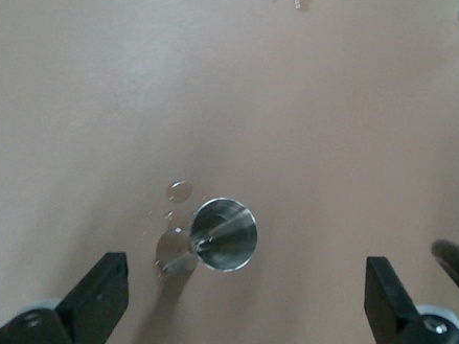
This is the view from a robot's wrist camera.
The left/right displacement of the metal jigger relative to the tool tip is 3.1 centimeters to the left.
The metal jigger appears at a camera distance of 28.3 centimeters.
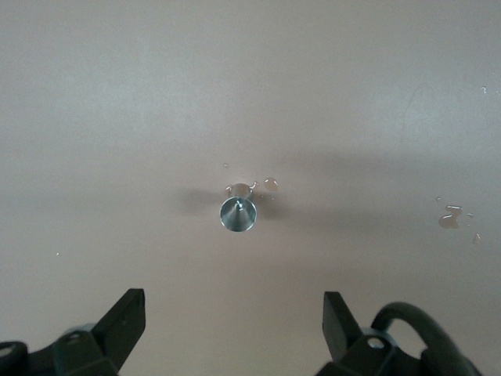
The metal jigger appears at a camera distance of 41.0 centimeters.
